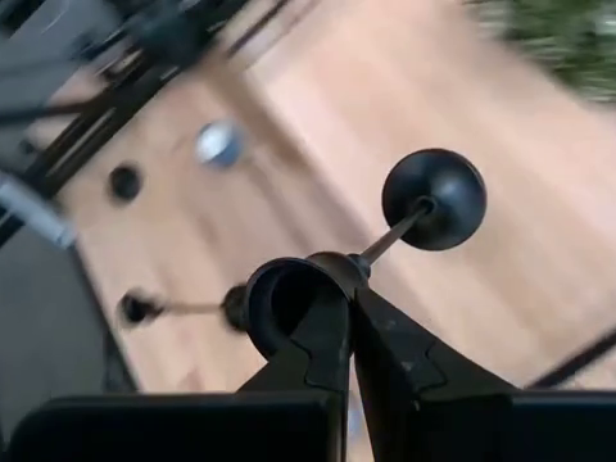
### How far does the camera sit from point x=130, y=78 (mm)? Just the number.
716

### How far does the camera sit from point x=167, y=150 (mm)? Just the number.
678

### How far does the camera sit from point x=326, y=80 (mm)? Just the number.
412

### How far does the camera sit from point x=415, y=350 (mm)? Just the number.
69

### How far does the camera sit from point x=549, y=157 (mm)? Just the number.
319

### How far does the camera sit from point x=108, y=345 (mm)? Just the number.
647

